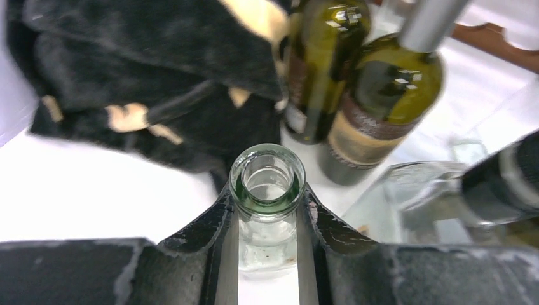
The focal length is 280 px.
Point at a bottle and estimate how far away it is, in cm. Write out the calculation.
Pixel: (393, 82)
Edge pixels: (350, 71), (432, 103)
Apparent span = sqrt((432 - 350)**2 + (103 - 71)**2) = 88 px
Physical span ~ 6.6 cm
Distance = focal length * physical span / apparent span = 280 * 6.6 / 88 = 21.0 cm
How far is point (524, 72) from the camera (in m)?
0.45
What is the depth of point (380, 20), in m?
0.43
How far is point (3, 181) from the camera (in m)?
0.37
